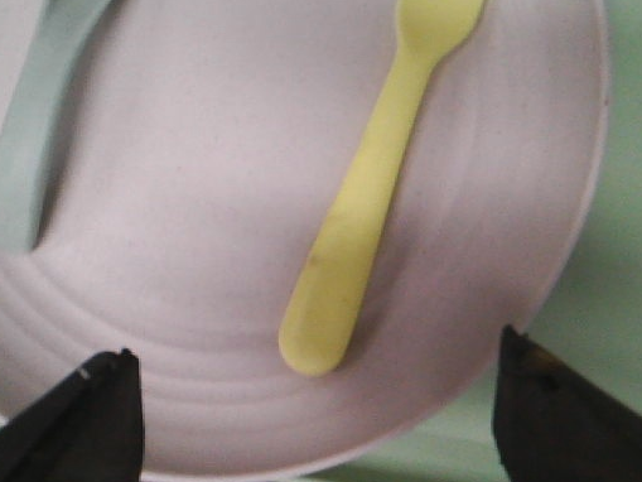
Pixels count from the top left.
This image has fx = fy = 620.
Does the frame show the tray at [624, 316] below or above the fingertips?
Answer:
Above.
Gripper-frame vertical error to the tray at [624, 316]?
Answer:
3.0 cm down.
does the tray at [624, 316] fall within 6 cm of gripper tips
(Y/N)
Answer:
N.
